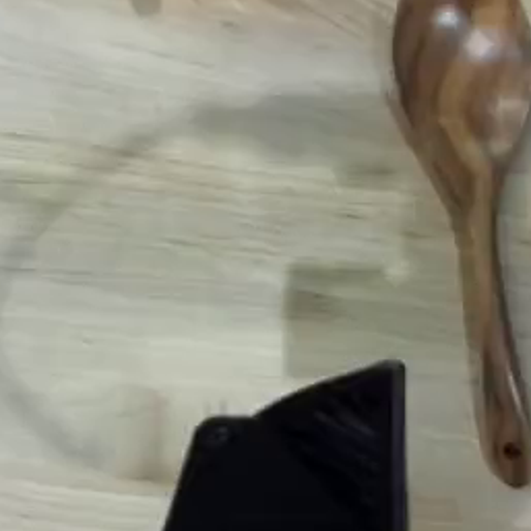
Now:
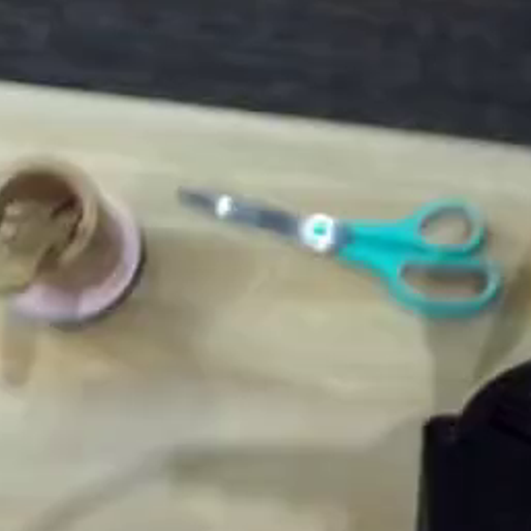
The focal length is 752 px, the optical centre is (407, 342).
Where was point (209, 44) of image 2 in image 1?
out of view
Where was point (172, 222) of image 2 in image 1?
out of view
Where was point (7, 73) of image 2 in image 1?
out of view
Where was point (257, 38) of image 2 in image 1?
out of view
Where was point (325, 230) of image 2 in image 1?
out of view
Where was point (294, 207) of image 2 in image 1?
out of view
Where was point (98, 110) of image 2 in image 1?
out of view
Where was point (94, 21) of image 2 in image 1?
out of view
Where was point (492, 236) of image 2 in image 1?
out of view
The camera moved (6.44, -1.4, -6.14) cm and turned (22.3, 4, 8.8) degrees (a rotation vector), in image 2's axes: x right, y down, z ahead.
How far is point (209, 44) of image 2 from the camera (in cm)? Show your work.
Same point in image 1: out of view, so can't triangulate
Estimated depth ≈ 152.2 cm
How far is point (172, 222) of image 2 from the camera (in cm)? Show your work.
Same point in image 1: out of view, so can't triangulate
Estimated depth ≈ 47.1 cm
